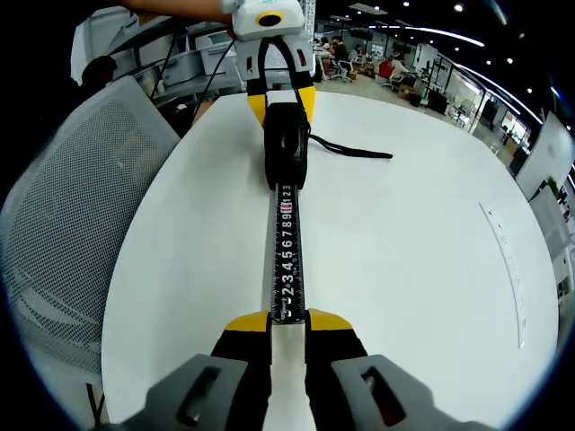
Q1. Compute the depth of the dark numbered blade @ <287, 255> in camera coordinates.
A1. 14.7 centimeters

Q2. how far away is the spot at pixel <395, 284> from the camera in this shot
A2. 15.2 centimeters

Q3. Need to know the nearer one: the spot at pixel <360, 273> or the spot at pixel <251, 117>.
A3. The spot at pixel <360, 273>

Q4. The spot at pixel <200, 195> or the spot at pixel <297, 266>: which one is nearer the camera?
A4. The spot at pixel <297, 266>

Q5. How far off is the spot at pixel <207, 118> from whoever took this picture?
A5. 35.3 centimeters

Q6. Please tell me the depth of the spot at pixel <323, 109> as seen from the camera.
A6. 37.7 centimeters

